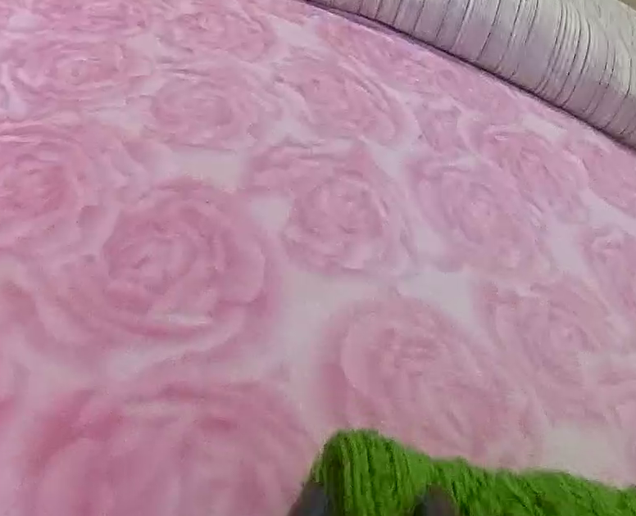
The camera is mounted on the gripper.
> What is the depth value of the pink rose blanket at (143,195)?
316 mm.
> how far away is pixel (463,145) from the camera in this shot
494 mm.
> How far is pixel (126,21) from pixel (287,409)?
369 mm.
